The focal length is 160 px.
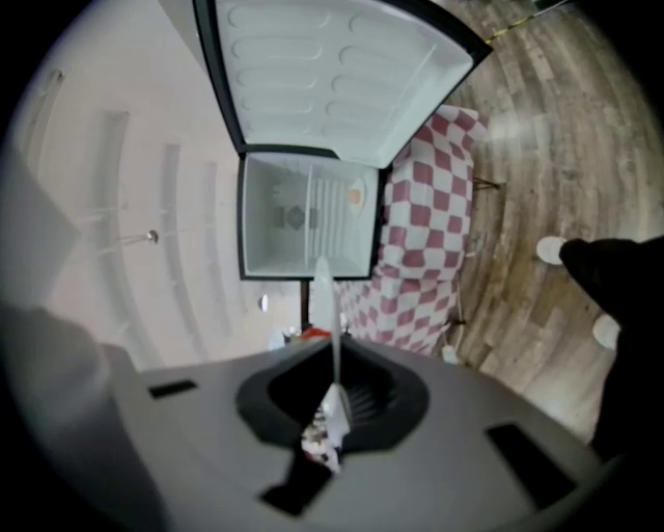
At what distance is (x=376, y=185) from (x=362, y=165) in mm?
76

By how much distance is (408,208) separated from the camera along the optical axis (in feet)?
1.326

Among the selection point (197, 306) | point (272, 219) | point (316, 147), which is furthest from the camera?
point (197, 306)

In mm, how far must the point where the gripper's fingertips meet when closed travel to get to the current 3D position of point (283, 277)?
403

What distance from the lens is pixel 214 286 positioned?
3369 millimetres

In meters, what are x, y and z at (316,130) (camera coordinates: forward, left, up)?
(0.303, 0.041, 0.310)

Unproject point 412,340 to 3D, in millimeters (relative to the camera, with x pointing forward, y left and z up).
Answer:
(576, -325, -325)

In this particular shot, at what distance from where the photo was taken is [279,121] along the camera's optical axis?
0.267 meters

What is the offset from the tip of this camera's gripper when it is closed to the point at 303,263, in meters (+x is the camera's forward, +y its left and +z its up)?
(0.484, 0.112, 0.050)

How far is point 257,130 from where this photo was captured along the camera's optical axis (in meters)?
0.282

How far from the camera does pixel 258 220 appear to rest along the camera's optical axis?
1.700ft

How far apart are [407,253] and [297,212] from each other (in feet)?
1.477

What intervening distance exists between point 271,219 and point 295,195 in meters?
0.139

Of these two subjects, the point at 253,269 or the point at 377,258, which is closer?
the point at 253,269

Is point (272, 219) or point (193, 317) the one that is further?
point (193, 317)

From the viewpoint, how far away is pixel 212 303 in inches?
134.87

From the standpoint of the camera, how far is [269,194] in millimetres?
580

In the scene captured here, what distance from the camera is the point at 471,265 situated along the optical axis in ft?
2.681

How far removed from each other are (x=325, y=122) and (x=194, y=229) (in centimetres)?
395.0

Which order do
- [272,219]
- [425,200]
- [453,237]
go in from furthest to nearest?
[272,219]
[453,237]
[425,200]

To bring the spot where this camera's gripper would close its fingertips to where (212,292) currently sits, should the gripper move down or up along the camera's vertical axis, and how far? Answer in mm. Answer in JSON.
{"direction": "down", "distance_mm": 714}

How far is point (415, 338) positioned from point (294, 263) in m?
0.583

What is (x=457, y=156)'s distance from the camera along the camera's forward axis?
0.395 m

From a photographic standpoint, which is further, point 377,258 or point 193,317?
point 193,317

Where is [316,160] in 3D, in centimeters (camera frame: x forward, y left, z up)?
(42.1, 5.3, 30.6)

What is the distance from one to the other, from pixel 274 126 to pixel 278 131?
0.055 feet

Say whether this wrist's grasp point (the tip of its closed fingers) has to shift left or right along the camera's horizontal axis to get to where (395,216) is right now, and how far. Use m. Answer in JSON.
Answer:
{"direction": "right", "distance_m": 0.194}
